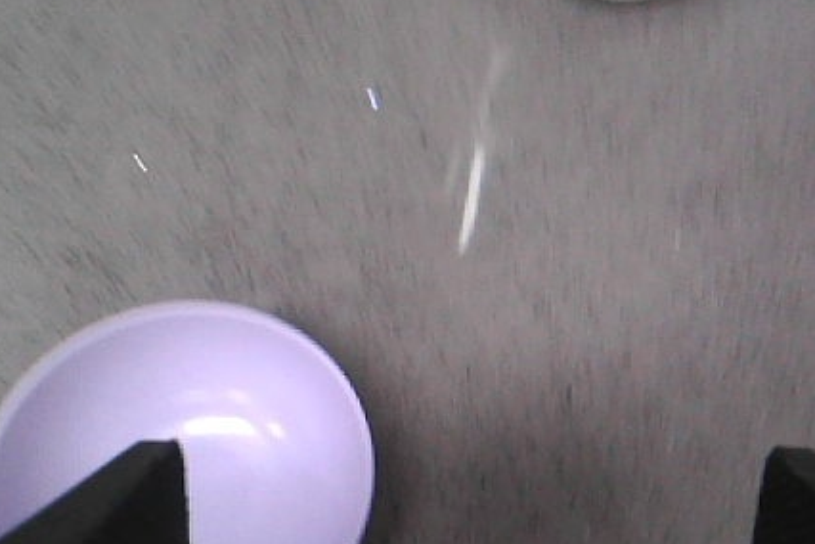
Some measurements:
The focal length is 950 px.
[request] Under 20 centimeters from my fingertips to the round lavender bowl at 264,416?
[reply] no
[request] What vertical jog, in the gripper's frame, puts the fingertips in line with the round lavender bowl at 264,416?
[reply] 12.5 centimeters down
